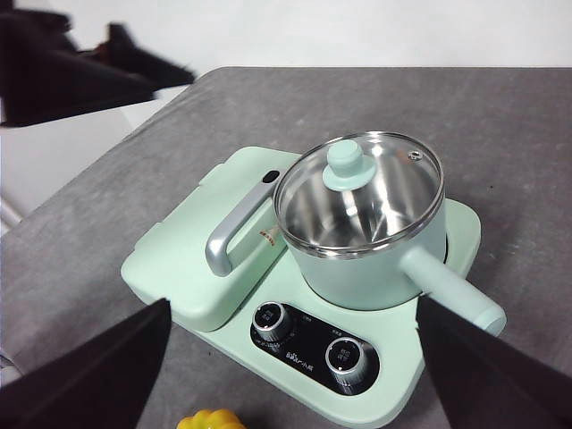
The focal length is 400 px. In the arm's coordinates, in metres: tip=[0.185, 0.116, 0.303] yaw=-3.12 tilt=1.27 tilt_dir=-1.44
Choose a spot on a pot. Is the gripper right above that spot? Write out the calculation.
Pot: pixel (358, 203)
Going straight down, the gripper lands: below the image
Gap right in the image ~ 0.016 m
Gap up in the image ~ 0.201 m
Image right, in the arm's axes = (cos(yaw), sin(yaw)) = (cos(-3.12), sin(-3.12)) = (-1.000, -0.022)
Image up, in the arm's axes = (-sin(yaw), cos(yaw)) = (0.022, -1.000)
Move = gap right * image right + gap up * image up = 0.016 * (-1.000, -0.022) + 0.201 * (0.022, -1.000) = (-0.012, -0.201) m
Target = tip + move = (0.185, 0.116) + (-0.012, -0.201) = (0.173, -0.085) m
Distance to move = sqrt((-0.012)**2 + (-0.201)**2) = 0.201 m
Lined up (within 0.02 m)? 0.201 >= 0.02, so no
